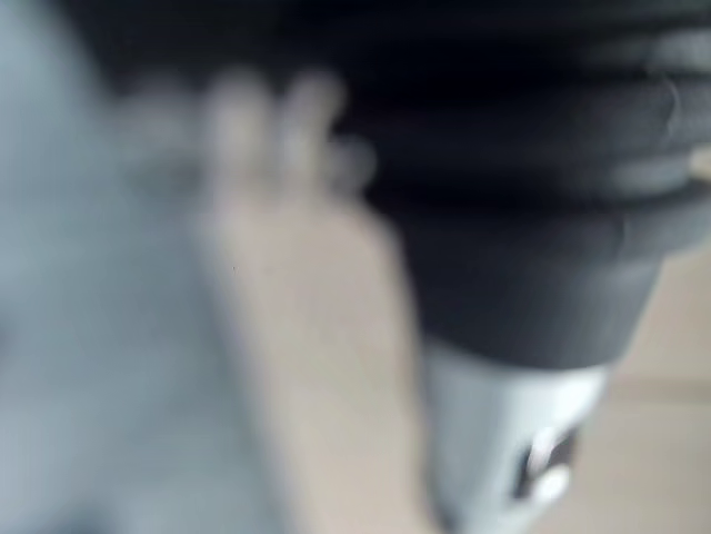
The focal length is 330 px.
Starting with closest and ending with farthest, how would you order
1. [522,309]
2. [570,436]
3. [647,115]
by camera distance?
[647,115] → [522,309] → [570,436]

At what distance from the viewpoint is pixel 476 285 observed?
73 mm

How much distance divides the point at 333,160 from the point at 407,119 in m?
0.021

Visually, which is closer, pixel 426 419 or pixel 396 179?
pixel 396 179

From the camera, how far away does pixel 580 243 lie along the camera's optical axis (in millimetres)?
70

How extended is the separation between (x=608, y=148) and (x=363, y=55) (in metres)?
0.046

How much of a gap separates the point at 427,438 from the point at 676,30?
6.36 inches

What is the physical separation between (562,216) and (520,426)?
8.3 cm

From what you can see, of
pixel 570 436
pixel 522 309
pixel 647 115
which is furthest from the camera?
pixel 570 436

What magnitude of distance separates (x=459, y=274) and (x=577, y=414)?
0.095 metres

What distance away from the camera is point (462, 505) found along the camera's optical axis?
0.548 ft

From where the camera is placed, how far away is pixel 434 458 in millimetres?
164

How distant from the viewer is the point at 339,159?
0.073 m

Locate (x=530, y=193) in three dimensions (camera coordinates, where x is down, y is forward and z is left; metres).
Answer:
(-0.015, 0.062, -0.030)

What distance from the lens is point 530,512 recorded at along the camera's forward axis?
162 millimetres

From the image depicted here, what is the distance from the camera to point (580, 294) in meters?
0.077

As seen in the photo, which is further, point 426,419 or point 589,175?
point 426,419

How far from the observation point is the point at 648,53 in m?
0.053

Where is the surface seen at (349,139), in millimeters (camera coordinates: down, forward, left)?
(-28, 68, 3)

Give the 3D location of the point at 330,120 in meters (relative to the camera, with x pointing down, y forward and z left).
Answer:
(-0.033, 0.070, 0.007)

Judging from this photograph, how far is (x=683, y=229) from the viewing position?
2.25 inches

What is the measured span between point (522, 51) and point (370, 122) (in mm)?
27

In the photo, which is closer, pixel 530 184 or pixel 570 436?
pixel 530 184
